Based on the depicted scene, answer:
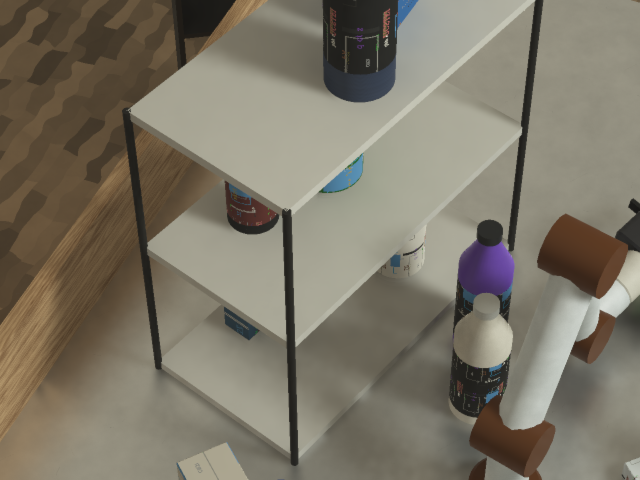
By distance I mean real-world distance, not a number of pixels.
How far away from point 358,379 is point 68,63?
5.738 feet

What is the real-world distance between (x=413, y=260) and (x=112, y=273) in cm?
38.4

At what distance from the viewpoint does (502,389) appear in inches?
80.91

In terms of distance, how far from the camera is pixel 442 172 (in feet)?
6.721

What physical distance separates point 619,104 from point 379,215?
582 mm

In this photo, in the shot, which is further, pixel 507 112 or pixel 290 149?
pixel 507 112

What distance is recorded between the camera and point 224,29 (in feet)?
7.715

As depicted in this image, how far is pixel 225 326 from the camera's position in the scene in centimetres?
217.4

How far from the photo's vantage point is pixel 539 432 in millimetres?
1886

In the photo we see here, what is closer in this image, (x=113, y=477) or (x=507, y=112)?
(x=113, y=477)

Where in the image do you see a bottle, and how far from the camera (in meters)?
(479, 358), 1.990 meters

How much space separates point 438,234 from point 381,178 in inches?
9.86

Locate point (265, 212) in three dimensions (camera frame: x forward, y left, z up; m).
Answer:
(1.965, 0.061, 0.031)

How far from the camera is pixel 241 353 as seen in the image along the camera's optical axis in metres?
2.146

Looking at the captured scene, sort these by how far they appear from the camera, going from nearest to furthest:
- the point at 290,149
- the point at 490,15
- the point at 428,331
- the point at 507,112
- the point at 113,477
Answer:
the point at 290,149
the point at 490,15
the point at 113,477
the point at 428,331
the point at 507,112

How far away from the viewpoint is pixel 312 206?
2.015 meters

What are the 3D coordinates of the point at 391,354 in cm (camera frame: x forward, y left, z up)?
(214.4, -8.8, -14.0)

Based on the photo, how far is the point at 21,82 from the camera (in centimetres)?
364.4
